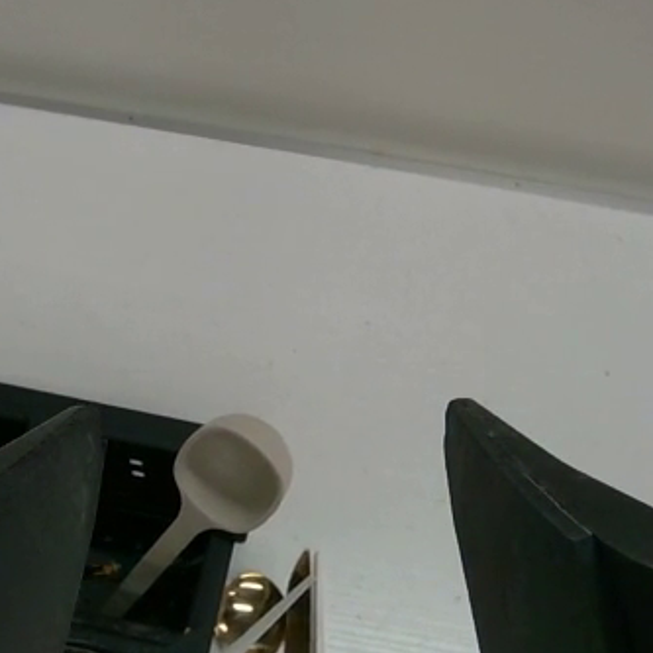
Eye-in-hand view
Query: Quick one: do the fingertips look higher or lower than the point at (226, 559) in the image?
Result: Higher
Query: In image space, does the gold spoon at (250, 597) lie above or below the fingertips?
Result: Below
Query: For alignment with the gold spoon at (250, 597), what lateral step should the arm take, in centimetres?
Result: Left: 2.1 centimetres
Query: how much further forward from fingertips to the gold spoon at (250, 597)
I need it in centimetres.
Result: 7.4 centimetres
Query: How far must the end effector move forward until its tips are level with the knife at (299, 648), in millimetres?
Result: 52 millimetres
